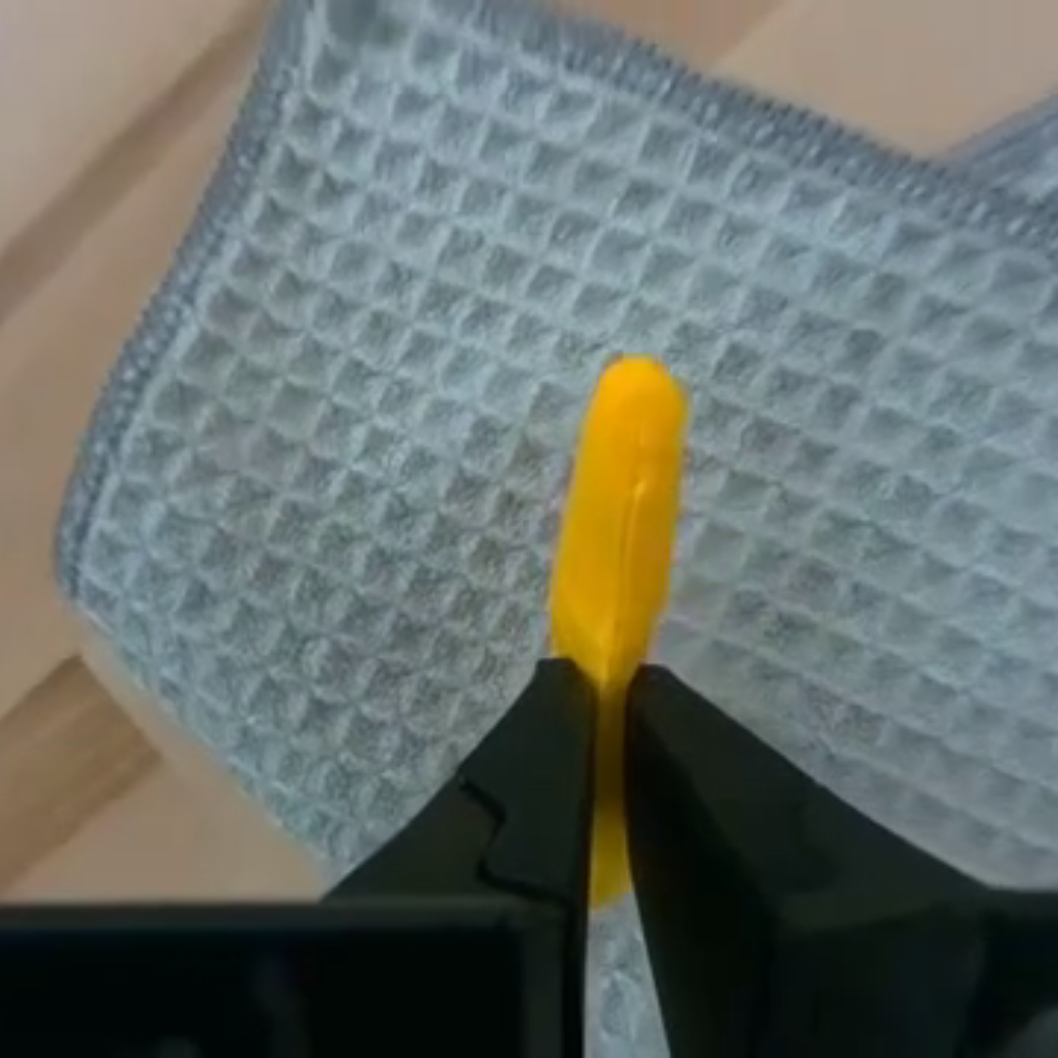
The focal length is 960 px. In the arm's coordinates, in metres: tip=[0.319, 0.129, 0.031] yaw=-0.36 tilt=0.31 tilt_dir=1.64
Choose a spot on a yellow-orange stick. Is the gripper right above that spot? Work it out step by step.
Yellow-orange stick: at (615, 530)
Where the gripper would land: (618, 616)
Error right in the image ~ 0.002 m
Error up in the image ~ 0.020 m
Image right, in the arm's axes = (cos(yaw), sin(yaw)) = (cos(-0.36), sin(-0.36)) = (0.936, -0.352)
Image up, in the arm's axes = (-sin(yaw), cos(yaw)) = (0.352, 0.936)
Move = error right * image right + error up * image up = 0.002 * (0.936, -0.352) + 0.020 * (0.352, 0.936) = (0.009, 0.018) m
Target = tip + move = (0.319, 0.129) + (0.009, 0.018) = (0.328, 0.147) m
Distance to move = sqrt(0.009**2 + 0.018**2) = 0.02012 m
Lined up (within 0.02 m)? 0.02012 >= 0.02, so no
